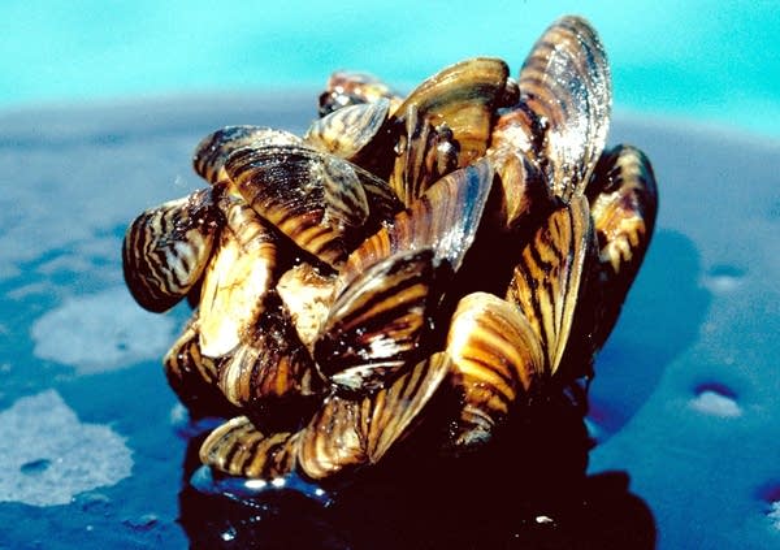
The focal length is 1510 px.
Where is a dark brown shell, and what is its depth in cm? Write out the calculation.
Location: (568, 102)
Edges: (566, 17), (570, 199)
Apparent size = sqrt((570 - 566)^2 + (199 - 17)^2) = 182 px
Real size: about 2.4 cm
Distance from the camera = focal length * real size / apparent size = 1510 * 2.4 / 182 = 19.9 cm
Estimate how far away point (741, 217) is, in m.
0.26
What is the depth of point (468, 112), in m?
0.19
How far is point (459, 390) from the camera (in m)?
0.17
